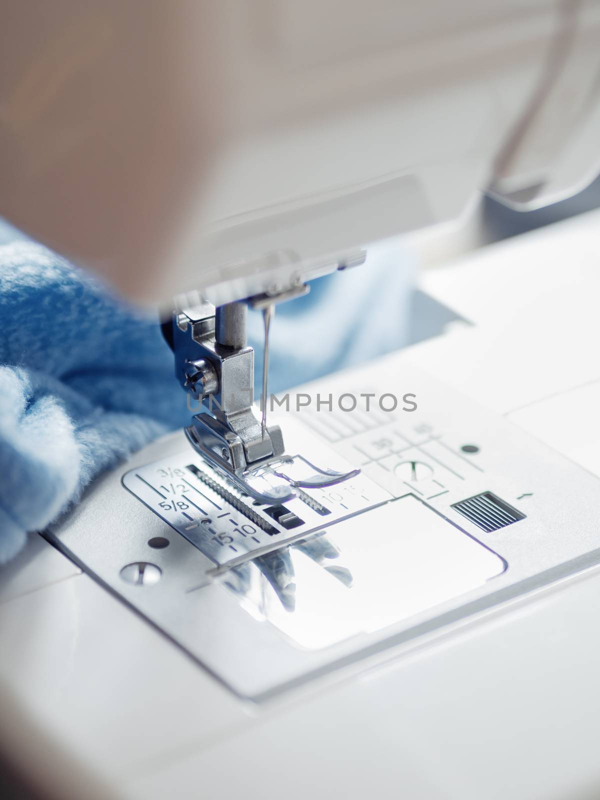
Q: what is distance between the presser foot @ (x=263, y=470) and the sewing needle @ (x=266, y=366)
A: ~2.2 cm.
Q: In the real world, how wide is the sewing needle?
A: ~0.1 cm.
